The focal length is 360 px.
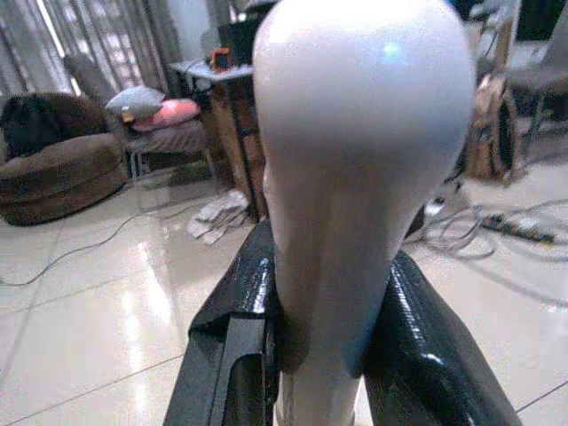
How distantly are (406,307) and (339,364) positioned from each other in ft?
0.057

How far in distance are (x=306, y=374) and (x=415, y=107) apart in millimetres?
55

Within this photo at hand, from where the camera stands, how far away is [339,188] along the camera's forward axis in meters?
0.061

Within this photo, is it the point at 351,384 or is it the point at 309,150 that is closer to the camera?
the point at 309,150

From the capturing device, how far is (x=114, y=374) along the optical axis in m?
1.015

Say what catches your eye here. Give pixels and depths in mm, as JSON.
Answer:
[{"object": "slim broom", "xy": [358, 177], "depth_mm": 59}]

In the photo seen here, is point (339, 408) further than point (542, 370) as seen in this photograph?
No

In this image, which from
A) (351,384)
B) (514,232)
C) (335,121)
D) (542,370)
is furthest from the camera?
(514,232)

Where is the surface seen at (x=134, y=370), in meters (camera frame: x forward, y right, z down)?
(1.018, -0.429, 0.443)

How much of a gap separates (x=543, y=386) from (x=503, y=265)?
0.405 metres

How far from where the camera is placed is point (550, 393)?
0.818 meters

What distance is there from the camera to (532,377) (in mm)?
848

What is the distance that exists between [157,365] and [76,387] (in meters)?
0.219

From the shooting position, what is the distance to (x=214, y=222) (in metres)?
1.566

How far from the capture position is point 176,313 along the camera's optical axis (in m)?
1.190

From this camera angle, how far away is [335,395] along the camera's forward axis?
0.079 metres

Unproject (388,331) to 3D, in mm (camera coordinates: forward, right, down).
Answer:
(65, 18, 21)

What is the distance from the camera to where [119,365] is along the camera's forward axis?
1.040 metres
